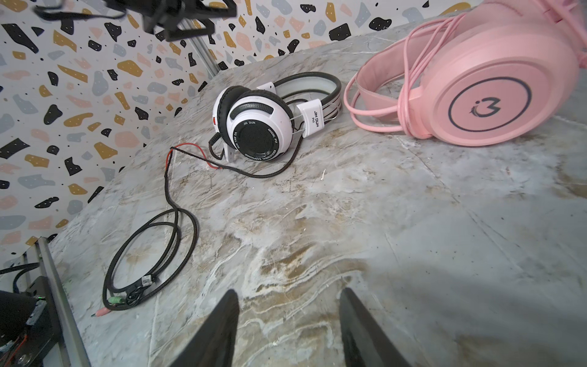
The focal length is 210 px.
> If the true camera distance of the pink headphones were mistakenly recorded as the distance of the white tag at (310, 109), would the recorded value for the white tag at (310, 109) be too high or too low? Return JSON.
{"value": "too low"}
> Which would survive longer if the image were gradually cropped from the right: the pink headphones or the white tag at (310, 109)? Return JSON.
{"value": "the white tag"}
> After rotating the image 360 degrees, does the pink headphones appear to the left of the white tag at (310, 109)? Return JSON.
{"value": "no"}
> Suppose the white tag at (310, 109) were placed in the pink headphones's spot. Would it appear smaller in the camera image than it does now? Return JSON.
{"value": "no"}
